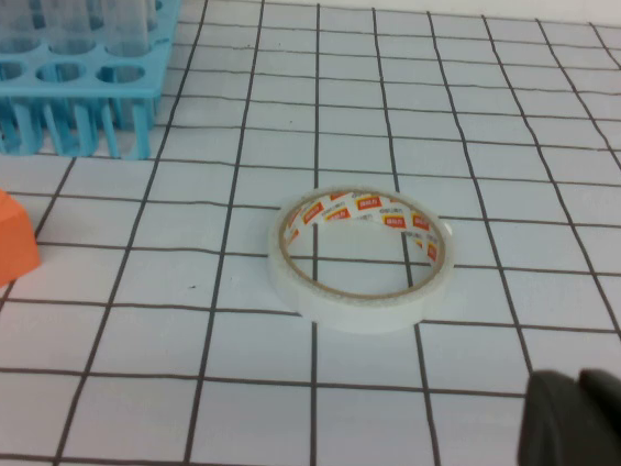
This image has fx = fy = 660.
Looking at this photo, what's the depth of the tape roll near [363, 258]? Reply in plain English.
It's about 0.373 metres away.
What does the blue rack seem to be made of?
Probably plastic.
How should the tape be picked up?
Grip the ring across its wall, with one finger inside the hole and one outside.
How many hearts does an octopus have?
Three.
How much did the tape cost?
Can't tell from the photo.
